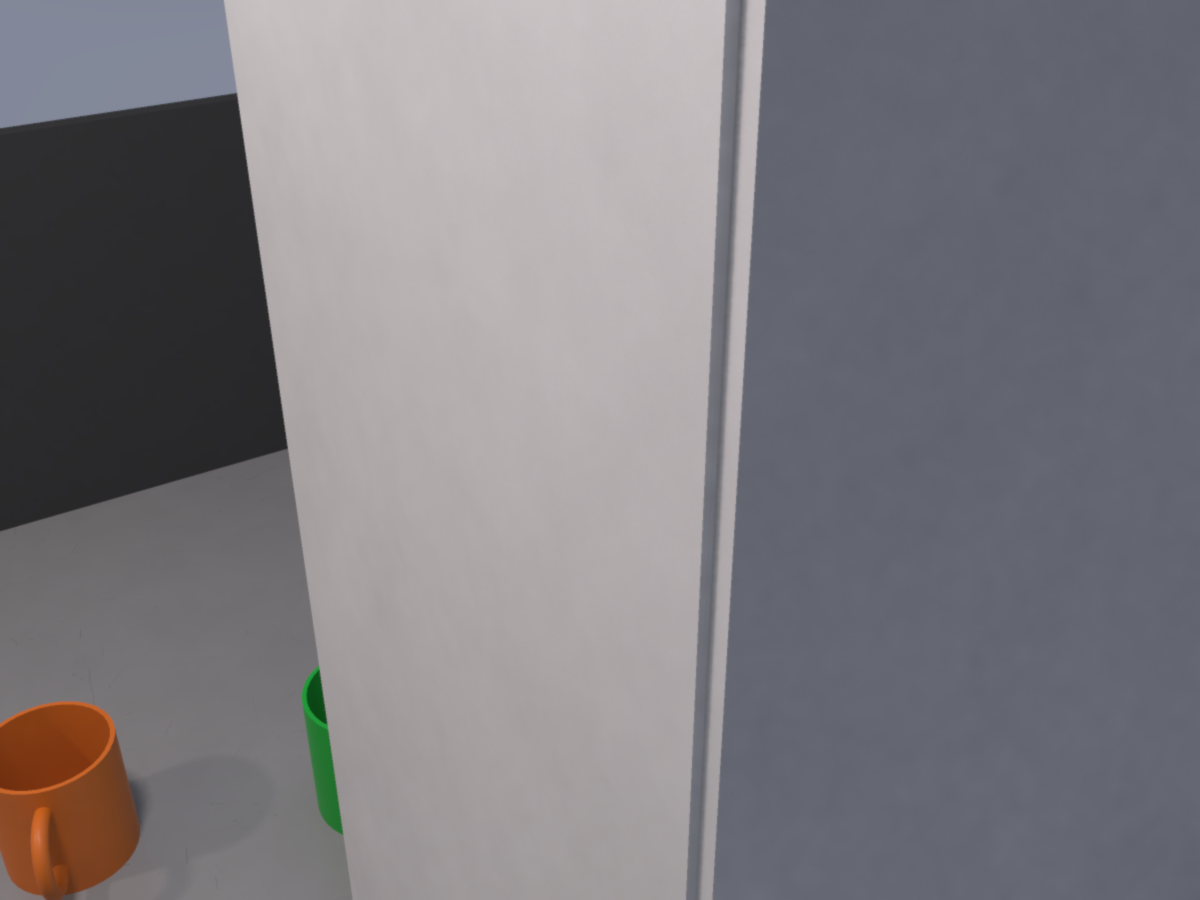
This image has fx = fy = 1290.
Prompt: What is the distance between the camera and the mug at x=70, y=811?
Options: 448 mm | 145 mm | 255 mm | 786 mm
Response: 786 mm

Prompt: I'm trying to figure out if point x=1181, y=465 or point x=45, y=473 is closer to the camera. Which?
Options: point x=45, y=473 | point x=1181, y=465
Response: point x=1181, y=465

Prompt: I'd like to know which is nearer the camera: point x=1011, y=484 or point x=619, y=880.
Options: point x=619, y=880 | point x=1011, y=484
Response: point x=1011, y=484

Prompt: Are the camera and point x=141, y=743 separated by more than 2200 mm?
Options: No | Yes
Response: No

